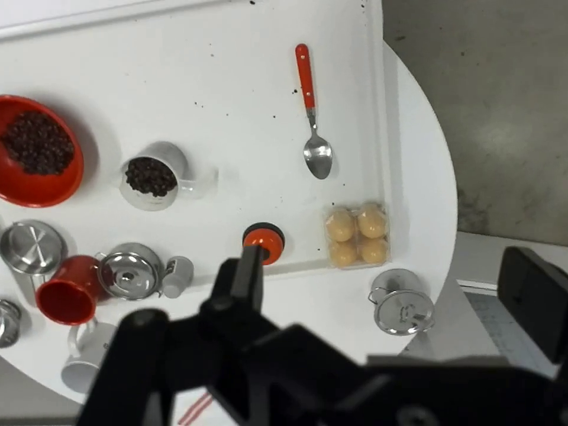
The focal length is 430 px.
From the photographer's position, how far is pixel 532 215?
1.79 m

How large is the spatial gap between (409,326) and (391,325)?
32mm

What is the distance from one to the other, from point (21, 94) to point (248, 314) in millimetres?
655

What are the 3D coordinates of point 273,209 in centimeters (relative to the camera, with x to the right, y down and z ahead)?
(-1.8, -0.6, 70.8)

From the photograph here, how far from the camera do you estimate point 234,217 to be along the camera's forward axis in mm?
714

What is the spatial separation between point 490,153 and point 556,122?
253 millimetres

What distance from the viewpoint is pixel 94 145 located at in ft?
2.15

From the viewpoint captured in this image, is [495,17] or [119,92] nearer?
[119,92]

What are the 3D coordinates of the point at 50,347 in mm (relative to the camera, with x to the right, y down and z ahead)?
(-448, 259, 849)

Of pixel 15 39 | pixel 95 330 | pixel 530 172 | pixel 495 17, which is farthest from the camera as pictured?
pixel 530 172

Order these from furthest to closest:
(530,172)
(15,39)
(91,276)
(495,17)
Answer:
(530,172), (495,17), (91,276), (15,39)

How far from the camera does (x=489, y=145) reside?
1.64 m

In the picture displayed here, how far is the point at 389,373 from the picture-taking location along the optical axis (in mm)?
87

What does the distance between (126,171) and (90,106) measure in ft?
0.39

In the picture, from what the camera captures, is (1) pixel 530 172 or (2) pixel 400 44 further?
(1) pixel 530 172

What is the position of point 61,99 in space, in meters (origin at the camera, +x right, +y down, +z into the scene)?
(-0.314, -0.161, 0.626)

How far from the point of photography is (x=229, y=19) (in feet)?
1.91

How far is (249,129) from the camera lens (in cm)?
64.7

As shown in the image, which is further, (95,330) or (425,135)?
(95,330)

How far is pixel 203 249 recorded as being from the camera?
74.4 centimetres

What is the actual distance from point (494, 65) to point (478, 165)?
0.38m

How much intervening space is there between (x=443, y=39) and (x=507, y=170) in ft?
1.92

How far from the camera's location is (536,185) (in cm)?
172.0
